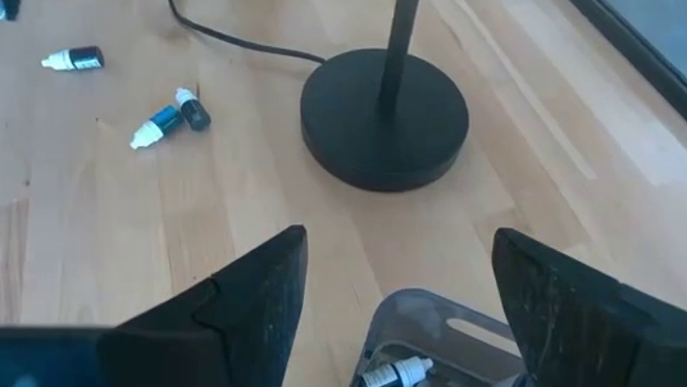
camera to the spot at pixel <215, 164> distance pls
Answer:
Roughly 35.6 cm.
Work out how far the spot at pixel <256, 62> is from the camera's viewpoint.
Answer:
The depth is 42.5 cm.
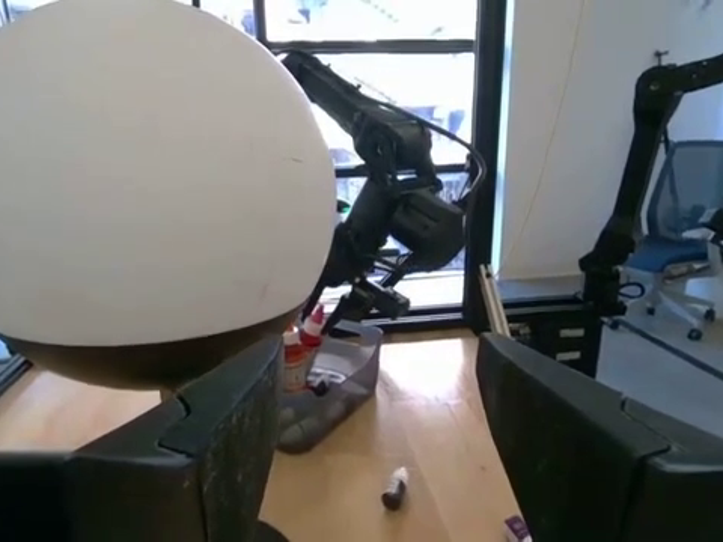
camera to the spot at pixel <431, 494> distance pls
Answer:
Roughly 47.9 cm.
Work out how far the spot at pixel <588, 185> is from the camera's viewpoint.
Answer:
The depth is 319.7 cm.
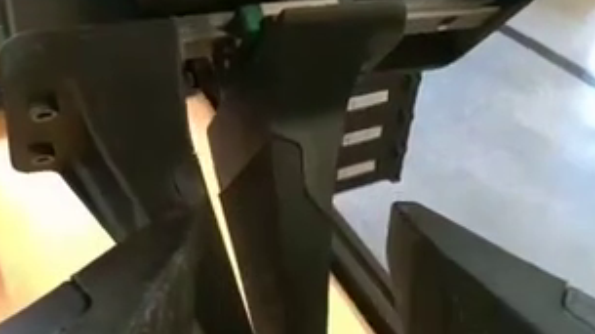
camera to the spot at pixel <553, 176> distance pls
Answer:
Roughly 145.7 cm.
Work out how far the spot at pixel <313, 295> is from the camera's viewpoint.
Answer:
The depth is 12.8 cm.
